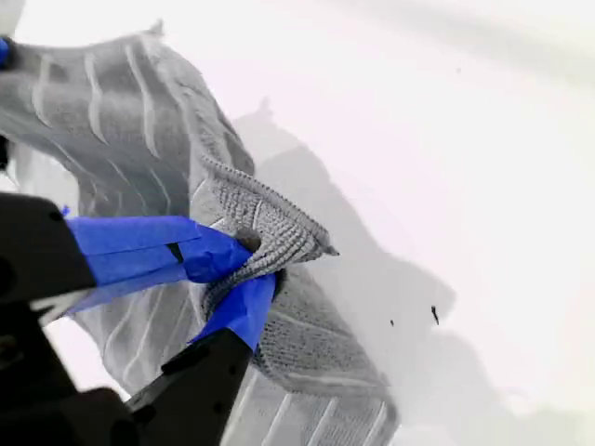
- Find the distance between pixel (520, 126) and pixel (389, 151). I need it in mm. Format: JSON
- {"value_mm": 59}
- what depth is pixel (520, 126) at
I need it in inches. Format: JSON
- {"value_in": 7.3}
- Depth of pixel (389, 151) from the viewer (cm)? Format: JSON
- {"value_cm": 21.4}
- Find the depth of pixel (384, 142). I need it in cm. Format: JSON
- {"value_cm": 21.6}
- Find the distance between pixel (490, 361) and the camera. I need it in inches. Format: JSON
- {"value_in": 7.1}
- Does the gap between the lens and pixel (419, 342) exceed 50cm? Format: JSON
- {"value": false}
